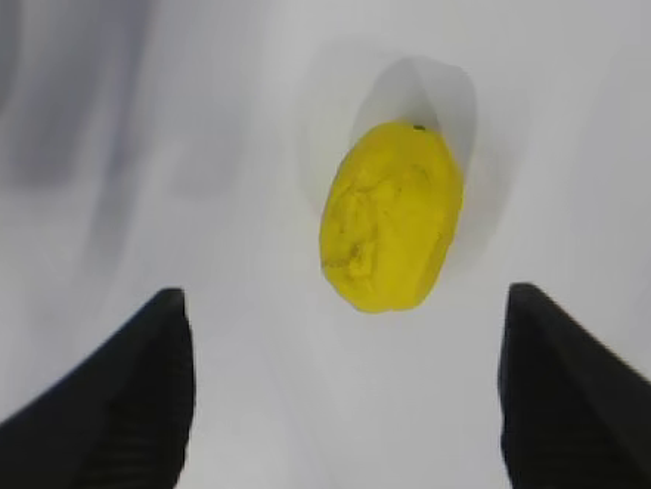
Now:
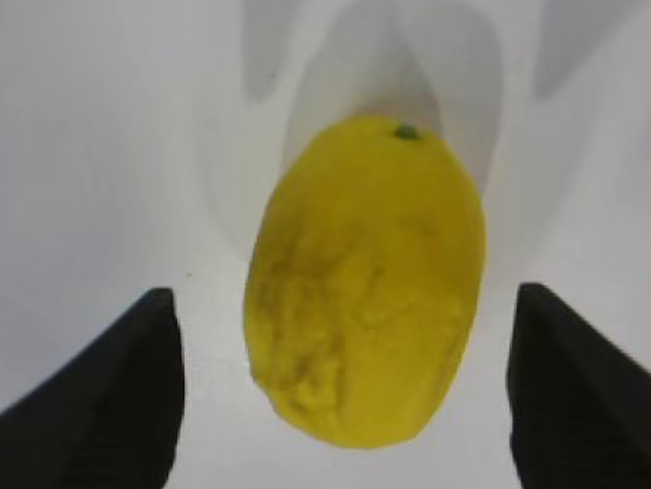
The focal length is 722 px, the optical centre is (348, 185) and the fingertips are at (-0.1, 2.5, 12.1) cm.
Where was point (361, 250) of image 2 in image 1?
[391, 178]
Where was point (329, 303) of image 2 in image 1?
[372, 206]
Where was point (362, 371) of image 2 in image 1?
[387, 250]
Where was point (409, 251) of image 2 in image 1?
[417, 181]
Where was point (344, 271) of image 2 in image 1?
[381, 188]
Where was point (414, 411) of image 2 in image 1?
[415, 283]
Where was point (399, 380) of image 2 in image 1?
[407, 259]
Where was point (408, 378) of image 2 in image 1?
[412, 259]
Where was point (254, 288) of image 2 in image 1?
[330, 207]
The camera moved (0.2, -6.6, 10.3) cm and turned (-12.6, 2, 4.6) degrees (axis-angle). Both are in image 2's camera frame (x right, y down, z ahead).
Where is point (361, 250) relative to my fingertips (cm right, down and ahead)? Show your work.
In image 1: (391, 178)
Lens distortion: small
Without the rotation = (391, 178) rotated by (12.6, -2, -4.6) degrees = (359, 14)
Disparity in y = 14 - 250 = -236 px
Pixels from centre = 14 - 185 = -171 px
Depth = (focal length * move down - pixels from centre * move ahead) / disparity = (722 * (-6.6) - (-171) * 10.3) / (-236) = (-4765.2 - (-1761.3)) / (-236) = -3003.9 / (-236) = 12.7 cm
Right of the camera = (x - centre x) * depth / focal length = (361 - 348) * 12.7 / 722 = 0.2 cm
Down from the camera = (y - centre y) * depth / focal length = (250 - 185) * 12.7 / 722 = 1.1 cm
Offset = (right, down, depth) - fingertips = (0.2, 1.1, 12.7) - (-0.1, 2.5, 12.1) = (0.3, -1.4, 0.6) cm
Between the fingers? maybe
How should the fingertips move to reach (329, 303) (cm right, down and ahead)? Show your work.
In image 1: (372, 206)
Lens distortion: small
Without the rotation = (372, 206) rotated by (12.6, -2, -4.6) degrees = (342, 45)
Disparity in y = 45 - 303 = -258 px
Pixels from centre = 45 - 185 = -140 px
Depth = (focal length * move down - pixels from centre * move ahead) / disparity = (722 * (-6.6) - (-140) * 10.3) / (-258) = (-4765.2 - (-1442)) / (-258) = -3323.2 / (-258) = 12.9 cm
Right of the camera = (x - centre x) * depth / focal length = (329 - 348) * 12.9 / 722 = -0.3 cm
Down from the camera = (y - centre y) * depth / focal length = (303 - 185) * 12.9 / 722 = 2.1 cm
Offset = (right, down, depth) - fingertips = (-0.3, 2.1, 12.9) - (-0.1, 2.5, 12.1) = (-0.2, -0.4, 0.8) cm
Between the fingers? maybe
